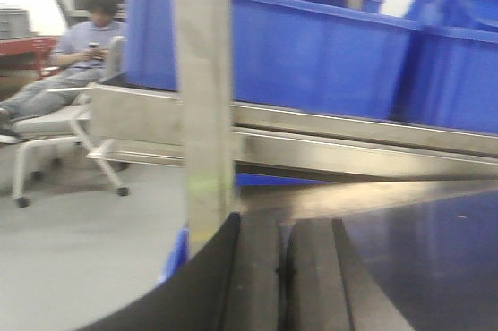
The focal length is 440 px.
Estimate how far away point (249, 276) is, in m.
0.09
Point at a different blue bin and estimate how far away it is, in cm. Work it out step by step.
Location: (478, 80)
Endpoints: (485, 132), (497, 33)
Size in the image = sqrt((497 - 485)**2 + (132 - 33)**2) = 100 px
Physical size ~ 14.5 cm
Distance from the camera = focal length * physical size / size in the image = 440 * 14.5 / 100 = 63.8 cm
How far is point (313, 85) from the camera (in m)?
0.70
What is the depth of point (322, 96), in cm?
70.8
